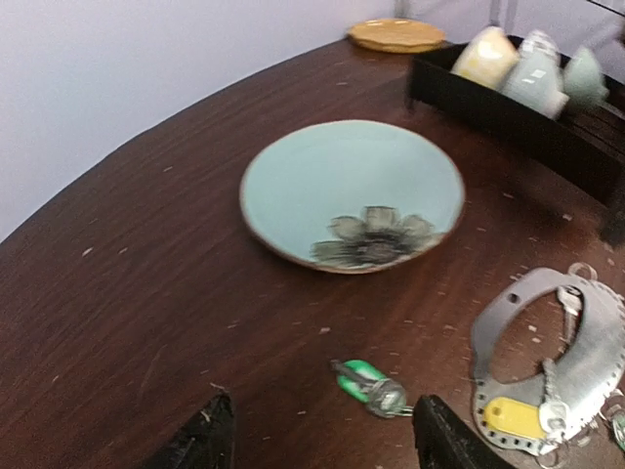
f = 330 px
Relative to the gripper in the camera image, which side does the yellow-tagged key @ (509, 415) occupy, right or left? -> Right
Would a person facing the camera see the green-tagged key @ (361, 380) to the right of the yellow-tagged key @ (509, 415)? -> Yes
